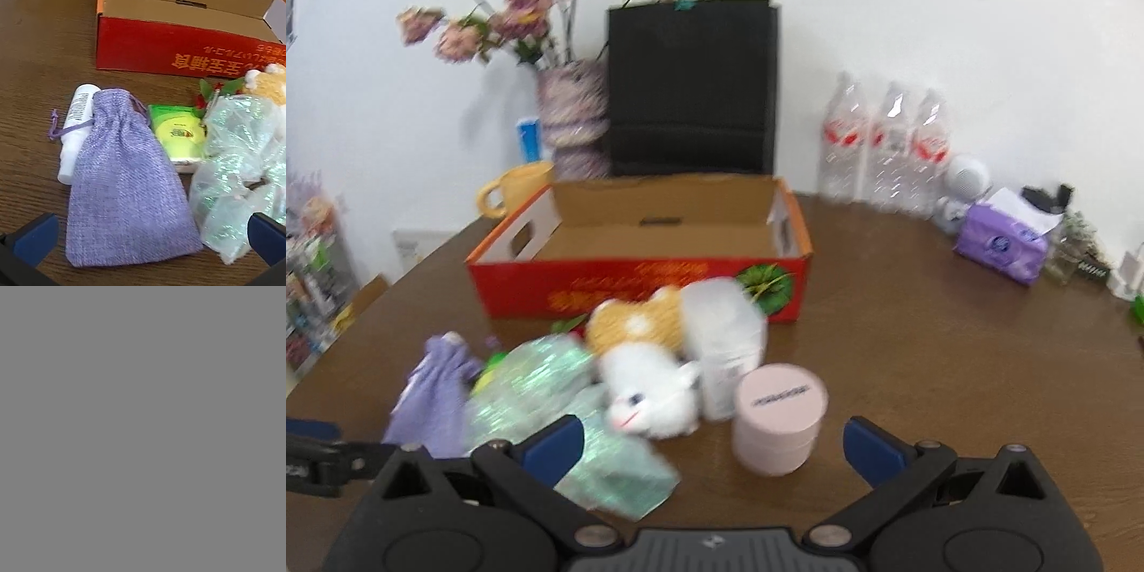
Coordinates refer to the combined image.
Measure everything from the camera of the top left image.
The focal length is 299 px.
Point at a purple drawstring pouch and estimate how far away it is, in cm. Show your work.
Position in the image: (125, 181)
Endpoints: (58, 179), (174, 168)
Size in the image = √((174 − 58)² + (179 − 168)²) = 117 px
Real size ≈ 8.9 cm
Depth = focal length × real size ÷ size in the image = 299 × 8.9 ÷ 117 = 22.7 cm
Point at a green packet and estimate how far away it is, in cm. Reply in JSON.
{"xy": [178, 136], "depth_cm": 26.1}
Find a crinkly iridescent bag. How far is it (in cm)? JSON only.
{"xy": [240, 169], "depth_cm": 21.5}
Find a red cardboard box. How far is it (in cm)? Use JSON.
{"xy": [196, 50], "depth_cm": 31.8}
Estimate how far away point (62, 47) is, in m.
0.35
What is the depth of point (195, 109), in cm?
27.8
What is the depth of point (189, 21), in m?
0.45
